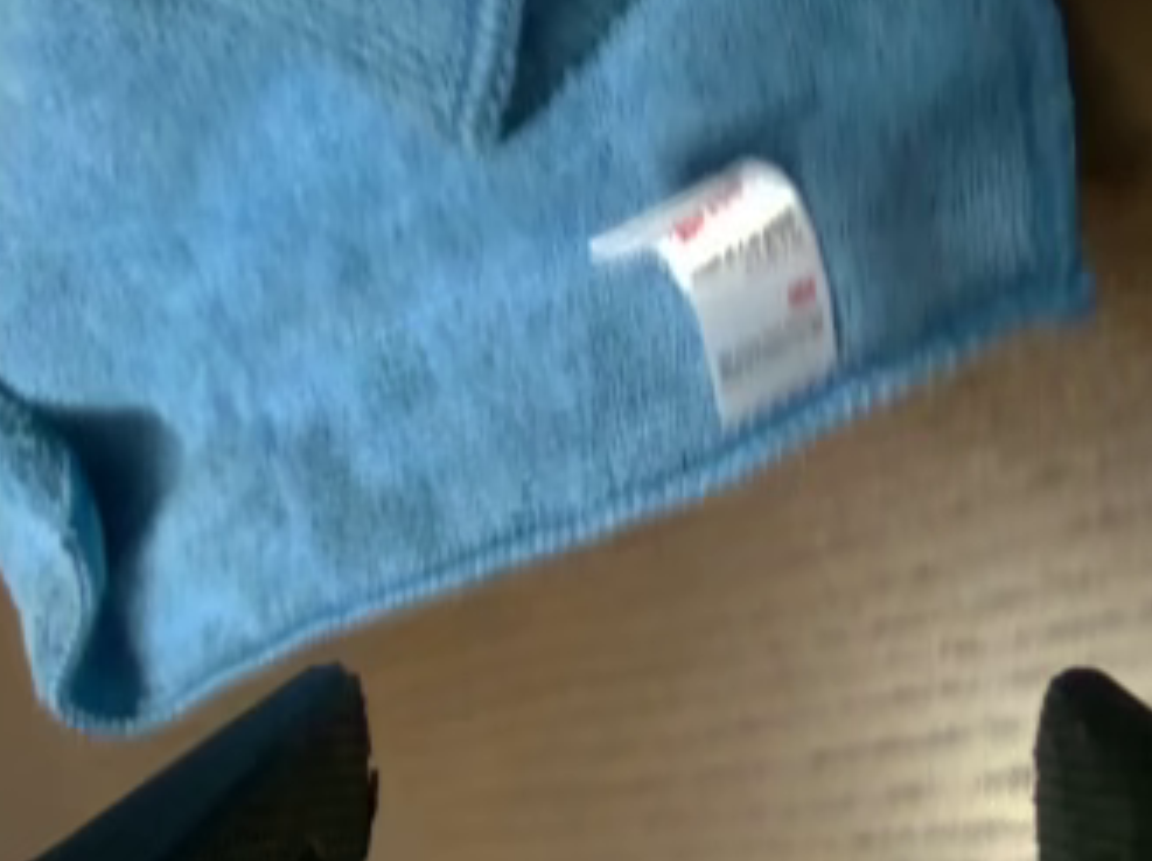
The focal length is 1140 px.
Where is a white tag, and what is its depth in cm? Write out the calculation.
Position in the image: (730, 239)
Edges: (680, 197), (787, 398)
Span in pixels = √((787 - 680)² + (398 - 197)²) = 228 px
Real span ≈ 2.8 cm
Distance from the camera = focal length · real span / span in pixels = 1140 · 2.8 / 228 = 14.0 cm
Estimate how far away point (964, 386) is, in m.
0.129
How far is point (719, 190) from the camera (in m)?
0.138
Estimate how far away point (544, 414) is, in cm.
16.0
